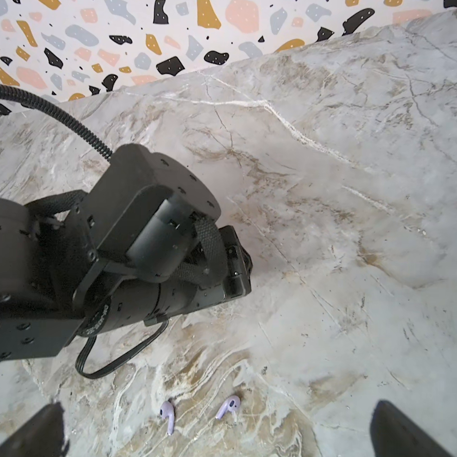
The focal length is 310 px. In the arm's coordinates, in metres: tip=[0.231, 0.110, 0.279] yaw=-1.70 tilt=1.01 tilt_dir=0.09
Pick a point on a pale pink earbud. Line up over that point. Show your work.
Pale pink earbud: pixel (167, 411)
Where the gripper would land: (304, 422)
Gap right in the image ≈ -0.150 m
Gap up in the image ≈ 0.013 m
Image right, in the arm's axes = (cos(yaw), sin(yaw)) = (cos(-1.70), sin(-1.70)) = (-0.129, -0.992)
Image up, in the arm's axes = (-sin(yaw), cos(yaw)) = (0.992, -0.129)
Move = gap right · image right + gap up · image up = -0.150 · (-0.129, -0.992) + 0.013 · (0.992, -0.129) = (0.032, 0.147) m
Target = tip + move = (0.231, 0.110) + (0.032, 0.147) = (0.263, 0.257) m
Distance to move = √(0.032² + 0.147²) = 0.150 m
Lined up to begin with (within 0.02 m)? 0.150 ≥ 0.02, so no
